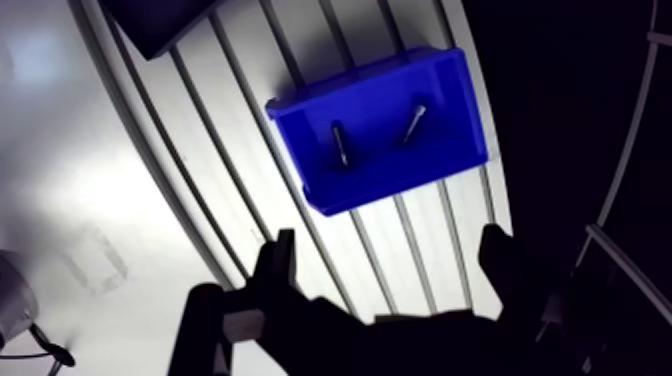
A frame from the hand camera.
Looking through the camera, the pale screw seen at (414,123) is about 36.0 centimetres away.
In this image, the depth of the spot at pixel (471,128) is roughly 30.6 centimetres.
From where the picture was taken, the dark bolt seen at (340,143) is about 36.8 centimetres away.
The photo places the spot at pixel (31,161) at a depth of 36.7 centimetres.
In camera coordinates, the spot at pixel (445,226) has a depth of 42.4 centimetres.
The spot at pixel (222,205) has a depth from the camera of 40.9 centimetres.
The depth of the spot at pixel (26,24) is 29.7 centimetres.
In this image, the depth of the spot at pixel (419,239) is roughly 43.1 centimetres.
